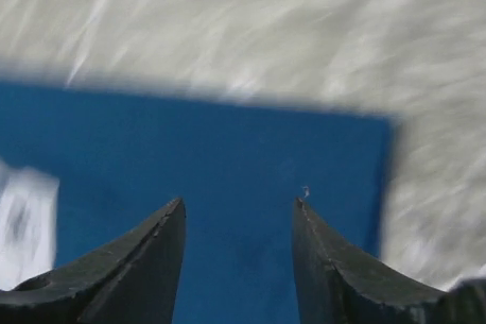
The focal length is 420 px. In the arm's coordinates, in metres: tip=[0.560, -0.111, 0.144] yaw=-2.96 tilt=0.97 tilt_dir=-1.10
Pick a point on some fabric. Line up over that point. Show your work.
Fabric: at (121, 153)
Spot straight below the gripper: (317, 193)
Offset right in the image ≈ -0.153 m
Offset up in the image ≈ 0.027 m
Image right, in the arm's axes = (cos(yaw), sin(yaw)) = (cos(-2.96), sin(-2.96)) = (-0.984, -0.181)
Image up, in the arm's axes = (-sin(yaw), cos(yaw)) = (0.181, -0.984)
Move = offset right · image right + offset up · image up = -0.153 · (-0.984, -0.181) + 0.027 · (0.181, -0.984) = (0.155, 0.001) m
Target = tip + move = (0.560, -0.111) + (0.155, 0.001) = (0.715, -0.110) m
Distance to move = √(0.155² + 0.001²) = 0.155 m
Lined up to begin with (within 0.02 m)? 0.155 ≥ 0.02, so no
